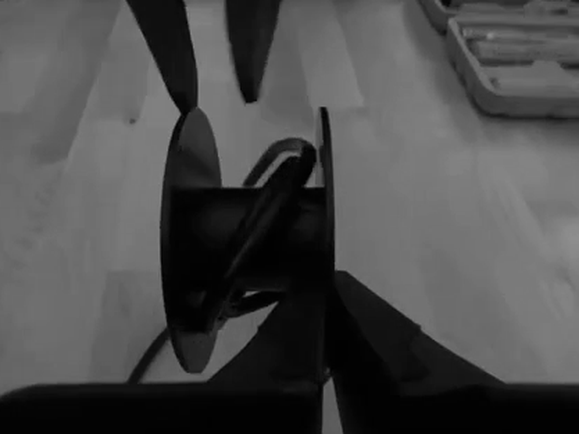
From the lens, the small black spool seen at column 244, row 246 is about 116 mm away.
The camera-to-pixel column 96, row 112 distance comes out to 330 mm.
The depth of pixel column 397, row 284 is 248 mm.
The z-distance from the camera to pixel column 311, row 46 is 408 mm.
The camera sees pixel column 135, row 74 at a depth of 364 mm.
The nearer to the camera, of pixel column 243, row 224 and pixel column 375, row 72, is pixel column 243, row 224.
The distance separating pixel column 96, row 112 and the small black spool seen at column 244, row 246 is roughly 264 mm.
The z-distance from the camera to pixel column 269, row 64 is 384 mm.
